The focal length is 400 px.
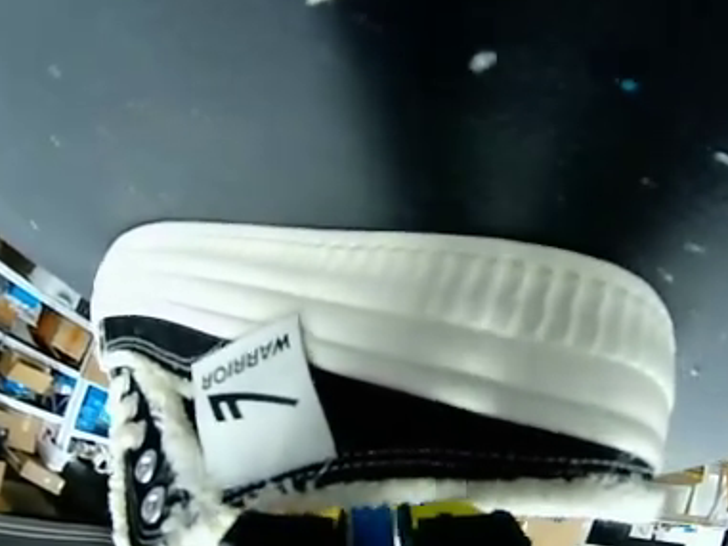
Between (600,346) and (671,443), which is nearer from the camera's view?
(600,346)

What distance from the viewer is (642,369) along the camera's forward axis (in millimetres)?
64

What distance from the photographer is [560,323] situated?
69mm

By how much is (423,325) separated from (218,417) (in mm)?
55

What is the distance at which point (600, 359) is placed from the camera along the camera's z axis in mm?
65

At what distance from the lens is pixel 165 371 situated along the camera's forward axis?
11.7 cm

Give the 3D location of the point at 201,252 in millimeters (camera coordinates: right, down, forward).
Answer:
(-50, -7, 117)

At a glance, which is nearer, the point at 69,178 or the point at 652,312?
the point at 652,312

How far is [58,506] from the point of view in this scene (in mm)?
2486

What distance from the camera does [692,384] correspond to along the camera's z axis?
0.098 metres

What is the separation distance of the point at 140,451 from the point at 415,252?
0.106 m

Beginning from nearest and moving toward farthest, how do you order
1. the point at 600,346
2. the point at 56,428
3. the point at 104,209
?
the point at 600,346 < the point at 104,209 < the point at 56,428

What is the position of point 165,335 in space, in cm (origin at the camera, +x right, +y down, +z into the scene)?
(-6.5, 1.9, 11.8)

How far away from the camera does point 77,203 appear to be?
0.141 metres

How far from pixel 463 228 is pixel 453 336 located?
0.023 metres

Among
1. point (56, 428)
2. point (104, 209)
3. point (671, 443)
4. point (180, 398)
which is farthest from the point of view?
point (56, 428)

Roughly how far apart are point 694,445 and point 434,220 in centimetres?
20.7

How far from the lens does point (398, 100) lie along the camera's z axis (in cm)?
5.8

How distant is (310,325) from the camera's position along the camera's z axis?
9.1 centimetres

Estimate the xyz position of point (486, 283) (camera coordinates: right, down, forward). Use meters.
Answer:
(0.024, 0.002, 0.078)

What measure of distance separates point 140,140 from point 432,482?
0.340 feet

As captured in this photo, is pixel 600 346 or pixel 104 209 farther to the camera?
pixel 104 209

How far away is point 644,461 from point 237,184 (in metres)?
0.112
